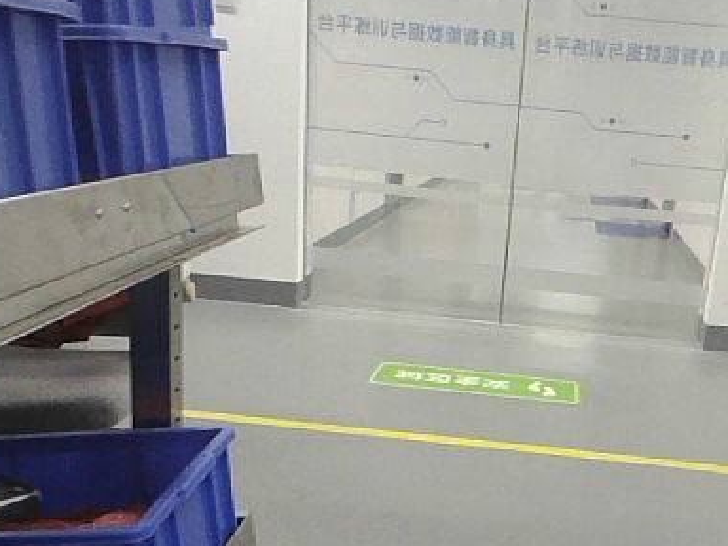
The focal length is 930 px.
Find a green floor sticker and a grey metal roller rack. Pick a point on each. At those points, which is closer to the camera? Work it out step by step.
Green floor sticker: at (391, 374), depth ~ 342.3 cm
Grey metal roller rack: at (8, 266), depth ~ 70.4 cm
Depths: 70.4 < 342.3
Closer: grey metal roller rack
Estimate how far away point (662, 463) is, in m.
2.802
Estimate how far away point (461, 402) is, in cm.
317.7
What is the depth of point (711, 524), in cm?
241.4
